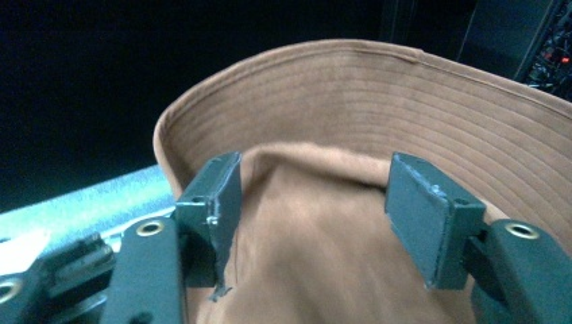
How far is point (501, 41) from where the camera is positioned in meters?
1.117

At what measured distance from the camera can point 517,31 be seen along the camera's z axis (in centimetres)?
107.4

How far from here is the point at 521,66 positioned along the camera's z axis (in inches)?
44.41

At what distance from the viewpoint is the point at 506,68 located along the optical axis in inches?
45.78

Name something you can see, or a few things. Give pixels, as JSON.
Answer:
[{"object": "brim", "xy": [405, 87]}]

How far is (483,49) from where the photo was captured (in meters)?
1.162
